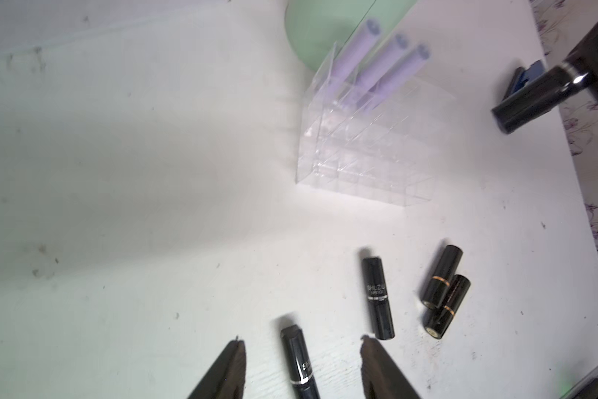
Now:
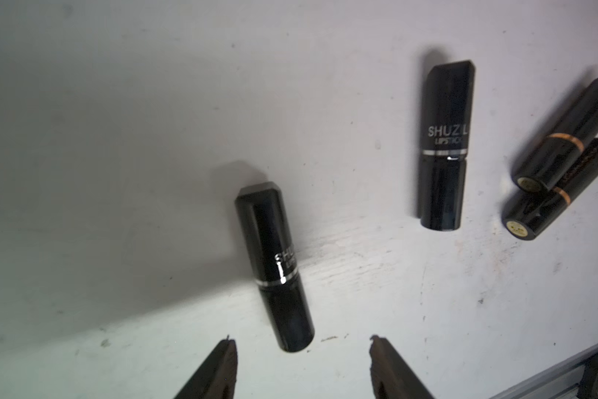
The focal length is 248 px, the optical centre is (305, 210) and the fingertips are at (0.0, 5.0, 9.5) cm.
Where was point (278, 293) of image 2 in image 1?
[303, 388]
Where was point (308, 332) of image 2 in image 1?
out of view
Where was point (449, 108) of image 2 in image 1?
[373, 278]
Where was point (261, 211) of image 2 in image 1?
[294, 342]
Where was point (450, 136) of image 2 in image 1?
[377, 290]
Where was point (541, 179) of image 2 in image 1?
[433, 302]
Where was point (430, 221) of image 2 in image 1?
[379, 335]
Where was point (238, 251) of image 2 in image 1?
[281, 366]
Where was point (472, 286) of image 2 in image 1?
[419, 375]
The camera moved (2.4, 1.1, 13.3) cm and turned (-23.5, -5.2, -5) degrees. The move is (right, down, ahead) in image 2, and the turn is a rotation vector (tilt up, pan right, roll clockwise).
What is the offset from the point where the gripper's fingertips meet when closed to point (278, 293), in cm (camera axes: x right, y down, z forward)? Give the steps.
In image 1: (303, 388)
Lens distortion: small, but non-square pixels can throw off triangulation
Depth: about 10.8 cm
Right of the camera: about -1.2 cm
Down from the camera: about 3.4 cm
From the fingertips = (right, down, depth) - fingertips = (-1.2, 3.4, 10.8) - (0.0, 5.0, 9.5) = (-1.2, -1.6, 1.3) cm
Would closing now pinch that exact spot? no
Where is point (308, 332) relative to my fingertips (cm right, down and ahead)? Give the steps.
In image 1: out of view, so can't triangulate
Depth: about 12.0 cm
Right of the camera: about 0.1 cm
Down from the camera: about 5.5 cm
From the fingertips = (right, down, depth) - fingertips = (0.1, 5.5, 12.0) - (0.0, 5.0, 9.5) = (0.1, 0.5, 2.5) cm
Would closing now pinch that exact spot? no
